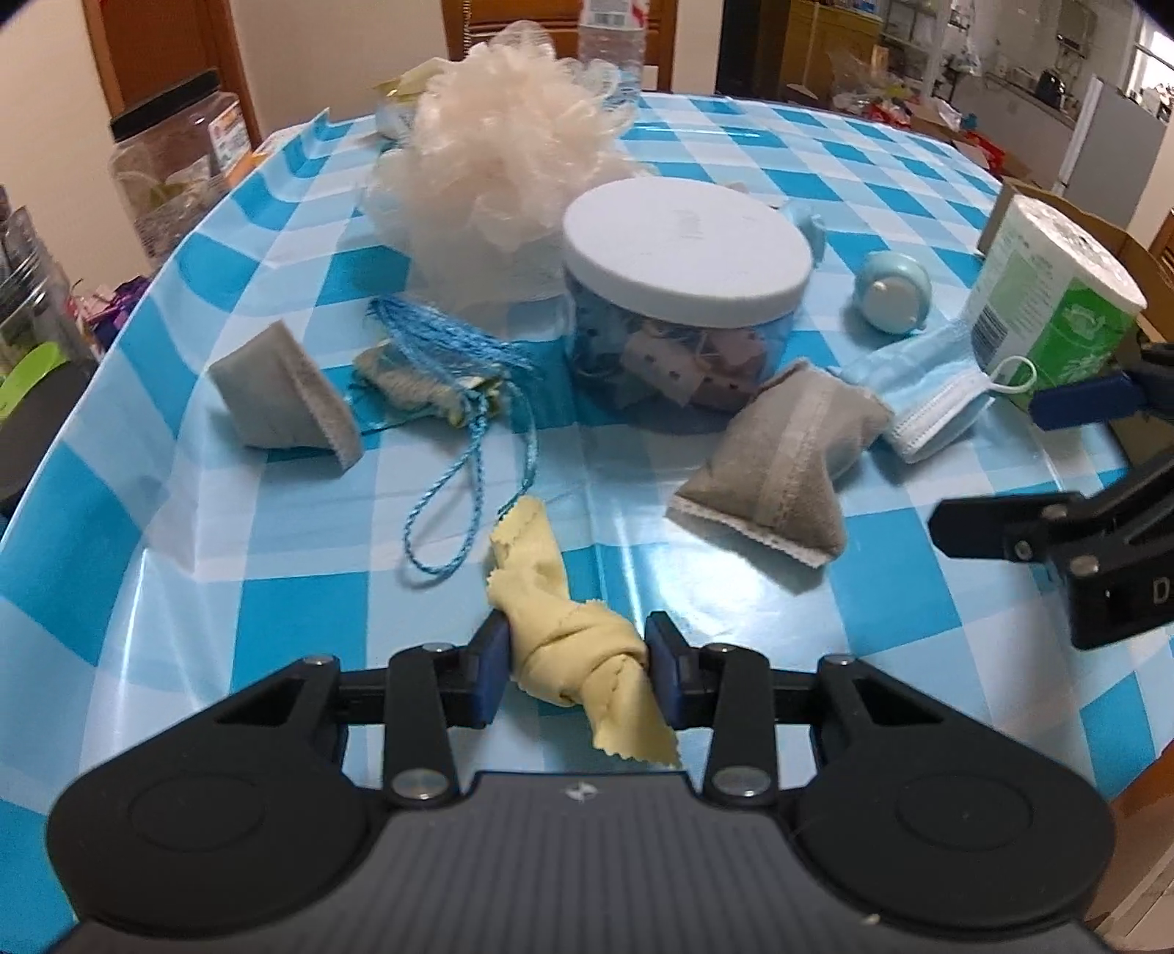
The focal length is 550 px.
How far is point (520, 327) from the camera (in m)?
0.262
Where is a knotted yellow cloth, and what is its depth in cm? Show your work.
Pixel: (577, 654)
Opposite edges: (522, 687), (619, 615)
Span in pixels = sqrt((619 - 522)**2 + (687 - 615)**2) = 121 px
Real span ~ 3.3 cm
Distance from the camera = focal length * real span / span in pixels = 550 * 3.3 / 121 = 15.0 cm
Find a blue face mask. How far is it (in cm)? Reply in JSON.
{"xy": [927, 376], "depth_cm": 21.8}
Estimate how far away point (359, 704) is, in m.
0.092
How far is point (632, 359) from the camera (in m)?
0.204
